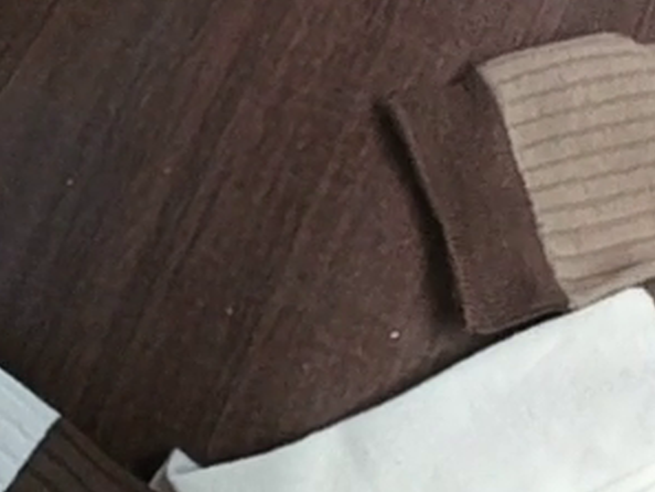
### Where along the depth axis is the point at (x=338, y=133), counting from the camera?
Around 208 millimetres

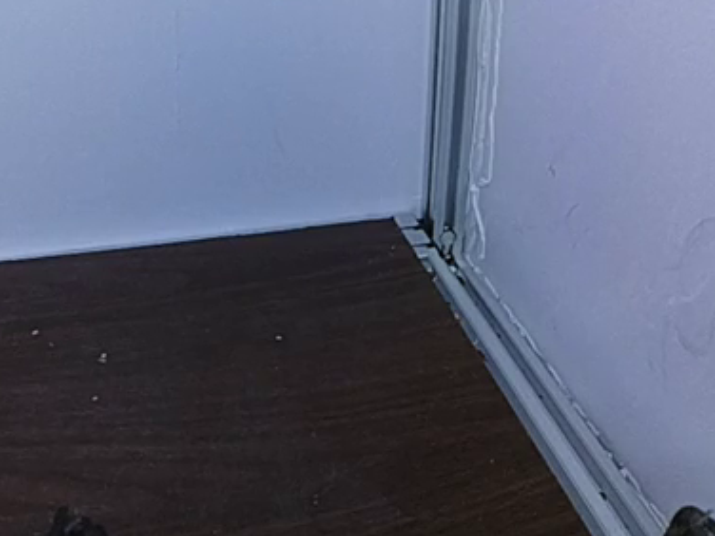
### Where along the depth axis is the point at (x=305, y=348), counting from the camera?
Around 384 millimetres

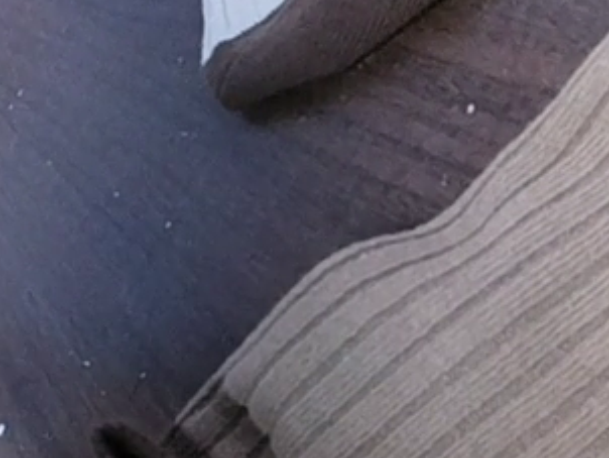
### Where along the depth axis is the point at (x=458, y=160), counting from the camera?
Around 111 millimetres

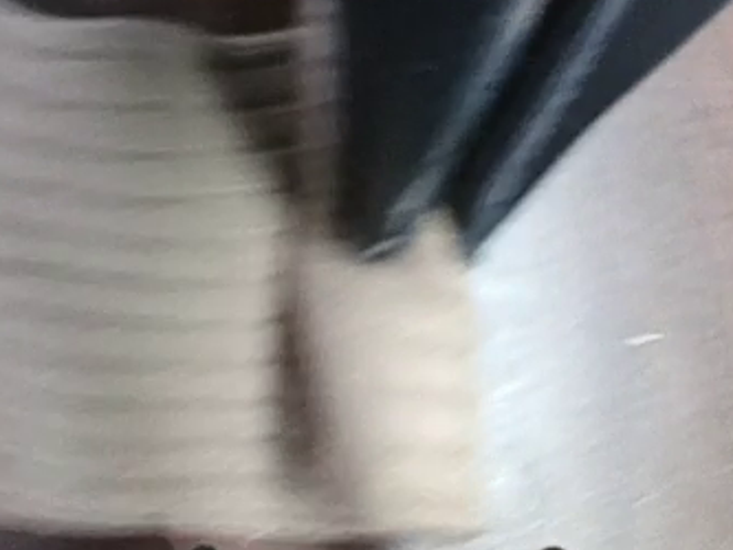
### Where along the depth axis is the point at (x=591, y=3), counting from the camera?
Around 70 millimetres

